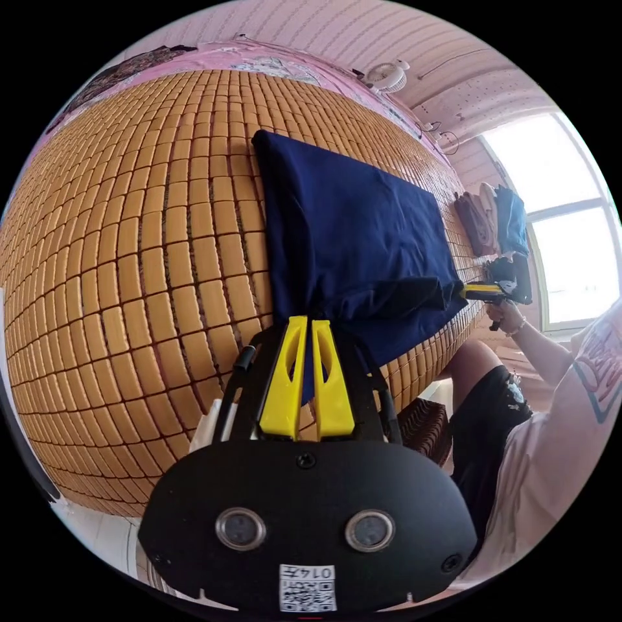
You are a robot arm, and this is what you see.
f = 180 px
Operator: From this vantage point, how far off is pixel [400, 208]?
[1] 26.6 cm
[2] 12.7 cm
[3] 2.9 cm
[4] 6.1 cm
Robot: 1
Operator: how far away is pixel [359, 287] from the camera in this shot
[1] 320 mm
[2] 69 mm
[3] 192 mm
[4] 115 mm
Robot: 3
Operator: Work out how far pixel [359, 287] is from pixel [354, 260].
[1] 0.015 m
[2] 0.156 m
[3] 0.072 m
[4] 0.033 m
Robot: 4
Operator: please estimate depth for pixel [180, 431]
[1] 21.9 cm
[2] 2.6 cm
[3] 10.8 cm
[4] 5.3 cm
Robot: 3
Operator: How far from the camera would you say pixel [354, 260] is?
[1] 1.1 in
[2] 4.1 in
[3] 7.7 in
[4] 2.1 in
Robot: 3
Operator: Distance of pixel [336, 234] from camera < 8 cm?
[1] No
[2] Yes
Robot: 1
